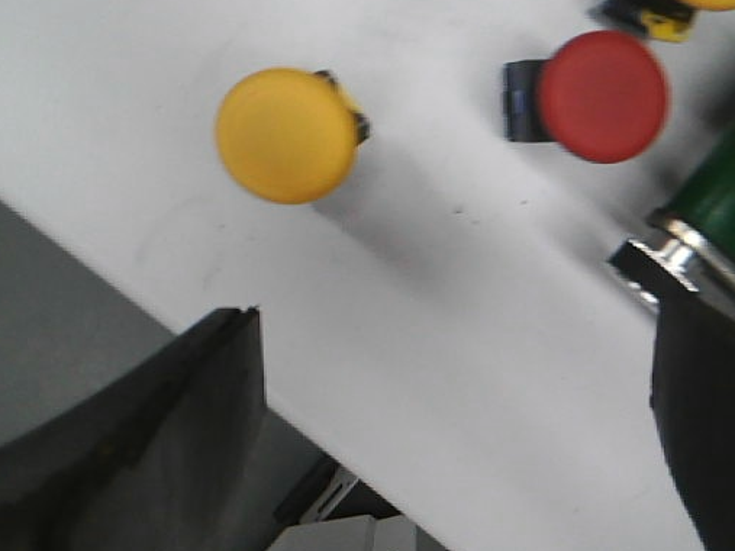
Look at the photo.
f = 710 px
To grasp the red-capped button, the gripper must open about 1.5 inches.
